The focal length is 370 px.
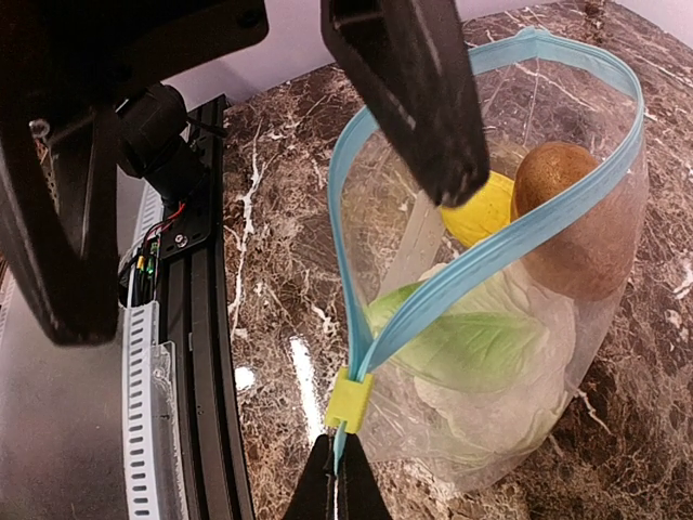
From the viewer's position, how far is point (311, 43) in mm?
497

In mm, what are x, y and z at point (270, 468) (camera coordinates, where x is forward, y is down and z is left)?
(230, 145, 46)

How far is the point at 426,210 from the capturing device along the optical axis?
0.981ft

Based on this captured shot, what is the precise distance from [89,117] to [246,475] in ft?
0.808

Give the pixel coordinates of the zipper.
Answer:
(509,244)

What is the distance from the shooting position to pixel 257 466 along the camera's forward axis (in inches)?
9.16

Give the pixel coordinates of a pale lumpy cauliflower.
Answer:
(497,417)

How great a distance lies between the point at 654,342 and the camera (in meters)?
0.187

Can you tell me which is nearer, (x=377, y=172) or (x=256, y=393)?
(x=256, y=393)

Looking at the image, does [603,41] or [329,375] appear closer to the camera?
[329,375]

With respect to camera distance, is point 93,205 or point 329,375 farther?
point 329,375

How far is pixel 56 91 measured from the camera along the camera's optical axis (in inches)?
2.39

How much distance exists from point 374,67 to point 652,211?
30.4 centimetres

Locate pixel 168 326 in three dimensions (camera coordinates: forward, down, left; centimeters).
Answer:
(32.3, 6.2, 15.9)

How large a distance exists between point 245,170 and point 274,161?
1.47 inches

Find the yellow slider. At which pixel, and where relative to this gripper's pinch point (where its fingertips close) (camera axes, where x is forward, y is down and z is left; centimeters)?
[349,400], offset (-1.3, -2.0, -0.3)

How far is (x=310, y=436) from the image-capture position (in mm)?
235

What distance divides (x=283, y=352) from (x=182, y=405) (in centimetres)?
10.1

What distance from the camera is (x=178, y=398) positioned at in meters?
0.280

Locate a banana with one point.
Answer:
(484, 211)

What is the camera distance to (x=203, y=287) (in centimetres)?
33.4

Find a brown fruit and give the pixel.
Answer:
(580, 223)
